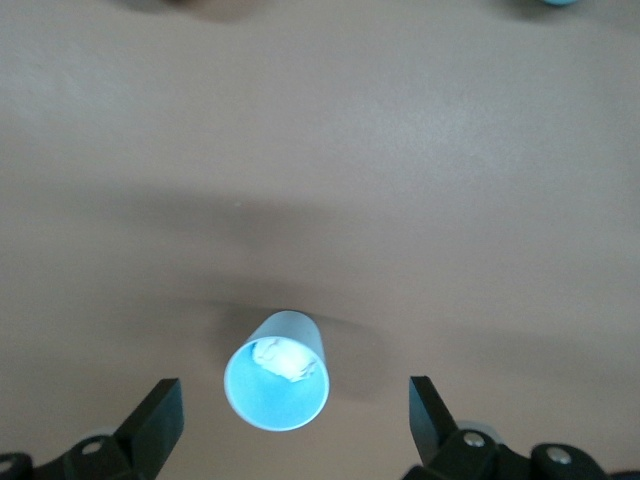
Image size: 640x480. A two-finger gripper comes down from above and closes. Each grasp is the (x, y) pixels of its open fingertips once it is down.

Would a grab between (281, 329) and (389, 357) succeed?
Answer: No

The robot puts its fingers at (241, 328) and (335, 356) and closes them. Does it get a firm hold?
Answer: Yes

